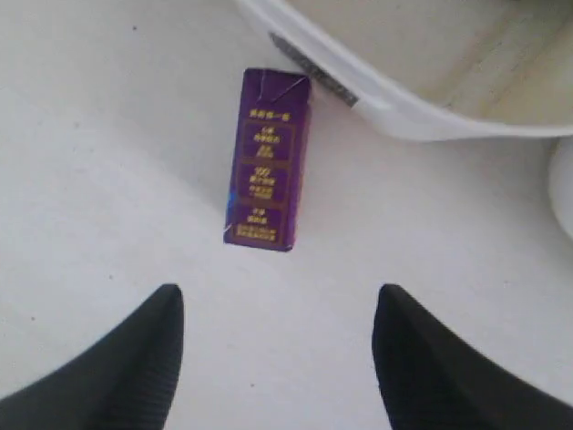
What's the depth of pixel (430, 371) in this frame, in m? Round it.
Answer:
Roughly 0.08 m from the viewpoint.
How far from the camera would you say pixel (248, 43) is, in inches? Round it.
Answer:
Looks like 10 in.
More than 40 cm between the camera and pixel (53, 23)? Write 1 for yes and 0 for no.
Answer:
0
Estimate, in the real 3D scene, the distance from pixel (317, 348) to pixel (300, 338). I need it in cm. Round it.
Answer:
1 cm or so.
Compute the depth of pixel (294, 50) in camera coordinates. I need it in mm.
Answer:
It's about 187 mm away.
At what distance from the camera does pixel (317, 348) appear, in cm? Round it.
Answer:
It's 26 cm away.
